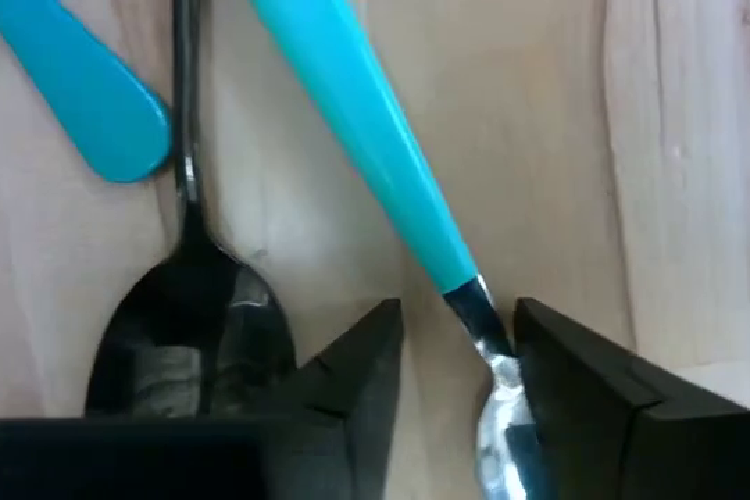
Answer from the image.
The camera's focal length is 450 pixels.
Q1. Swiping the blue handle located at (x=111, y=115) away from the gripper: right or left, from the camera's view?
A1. left

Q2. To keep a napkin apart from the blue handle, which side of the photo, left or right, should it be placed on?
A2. right

